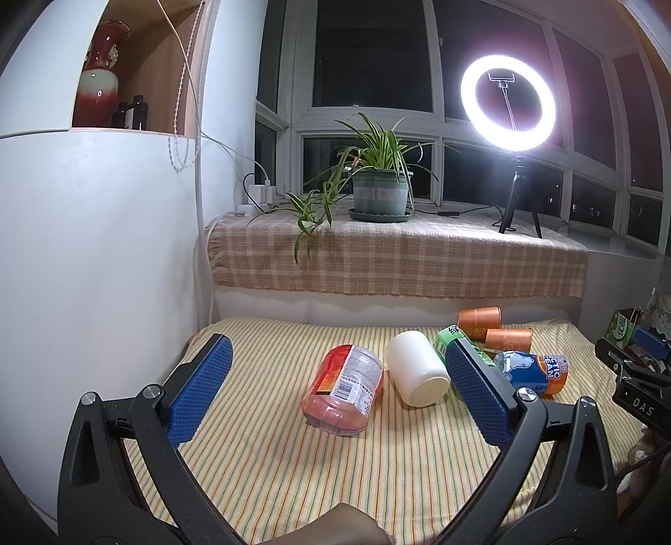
* **the spot at 187,174 z distance from camera:** 42.6 cm
* **camera range to the spot at 368,60:** 96.6 cm
* **est. distance the spot at 461,158 to the spot at 484,156:** 14.0 cm
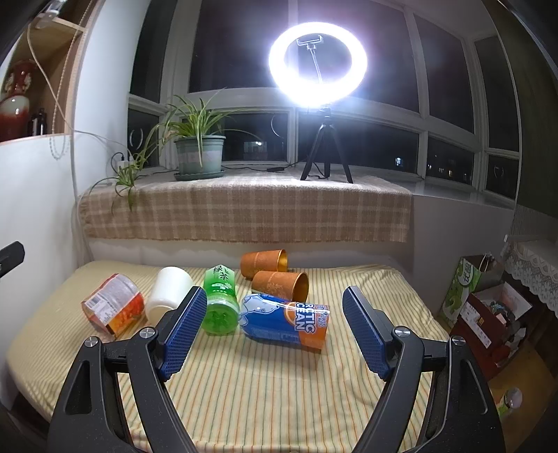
* **the spot at 118,259 z distance from camera:** 49.7 cm
* **camera range to the spot at 119,325:** 23.8 cm
* **est. distance the spot at 317,229 to the spot at 118,259:** 55.5 cm
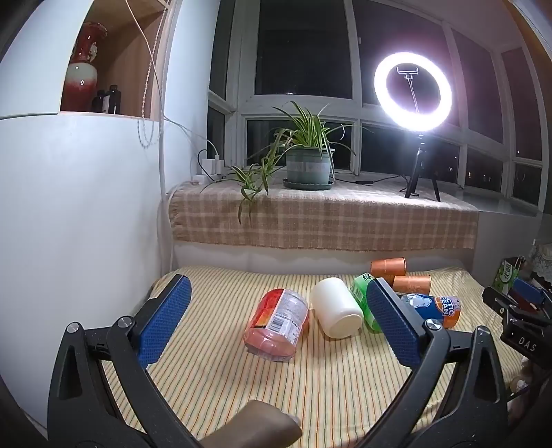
* **the spot at 307,241 z distance from camera:** 50.7 cm
* **camera range to the spot at 417,133:** 49.9 cm
* **est. distance the spot at 147,140 to the spot at 168,243:** 27.8 cm
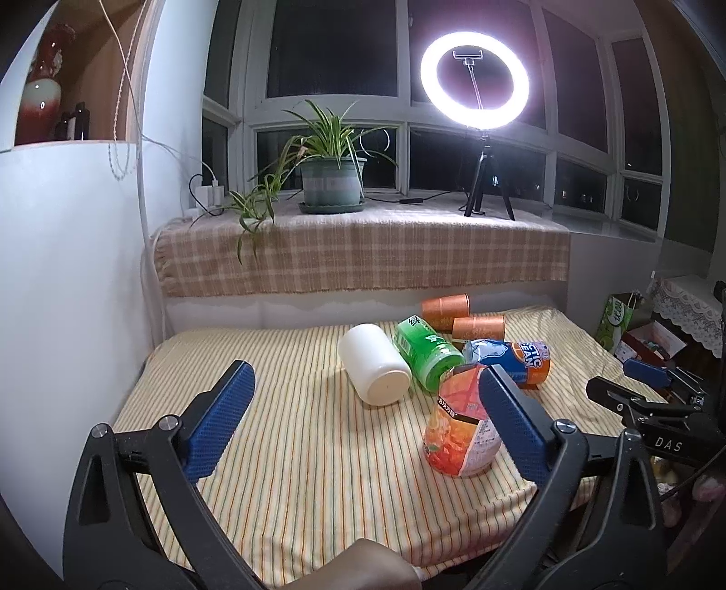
* **the spot at 511,469 z distance from camera:** 22.2 cm
* **camera range to the spot at 324,53:** 90.9 cm
* **est. distance the spot at 465,275 to the spot at 286,107:** 100.1 cm
